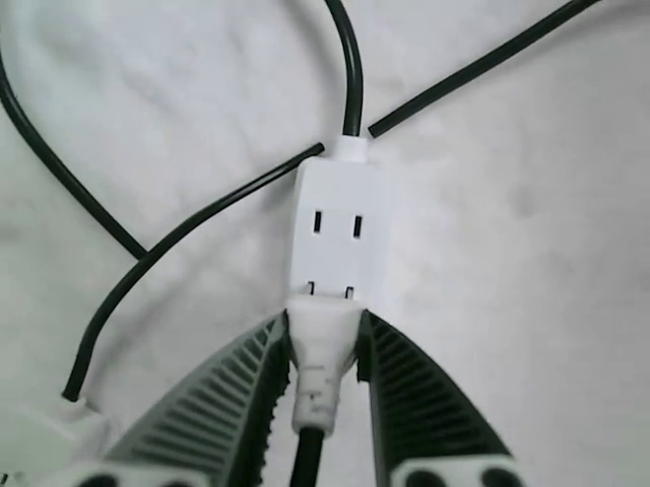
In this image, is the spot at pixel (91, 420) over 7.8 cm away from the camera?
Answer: yes
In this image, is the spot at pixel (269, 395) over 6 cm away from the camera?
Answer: yes
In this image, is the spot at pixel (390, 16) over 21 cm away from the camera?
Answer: no
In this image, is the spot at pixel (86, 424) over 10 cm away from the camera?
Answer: yes
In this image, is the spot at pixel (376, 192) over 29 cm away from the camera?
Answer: no
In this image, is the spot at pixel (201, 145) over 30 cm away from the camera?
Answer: no
